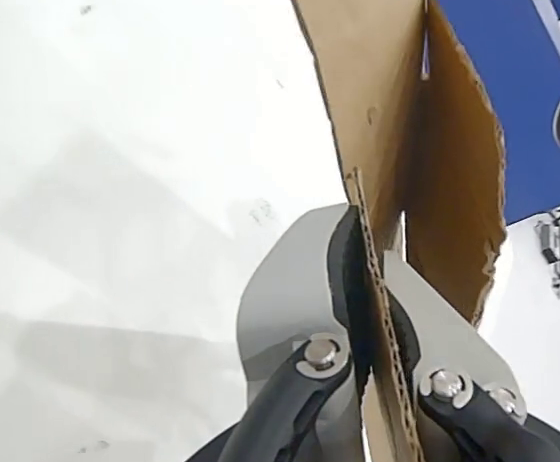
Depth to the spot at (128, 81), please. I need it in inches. 13.3 inches
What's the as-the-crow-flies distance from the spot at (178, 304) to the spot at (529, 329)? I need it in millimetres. 2628 millimetres
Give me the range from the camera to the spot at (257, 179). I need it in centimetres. 38.3 centimetres
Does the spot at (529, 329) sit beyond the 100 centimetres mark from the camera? Yes
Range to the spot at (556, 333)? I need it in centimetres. 267.1 centimetres
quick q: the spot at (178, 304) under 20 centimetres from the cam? No
